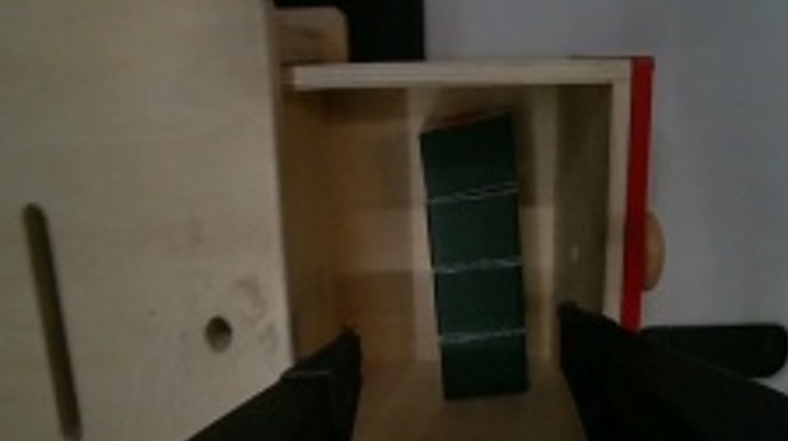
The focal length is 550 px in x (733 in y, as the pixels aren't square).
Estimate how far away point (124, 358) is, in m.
0.157
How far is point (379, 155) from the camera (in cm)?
24.2
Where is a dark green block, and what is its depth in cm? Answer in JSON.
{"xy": [492, 365], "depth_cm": 22.1}
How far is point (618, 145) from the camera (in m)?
0.157
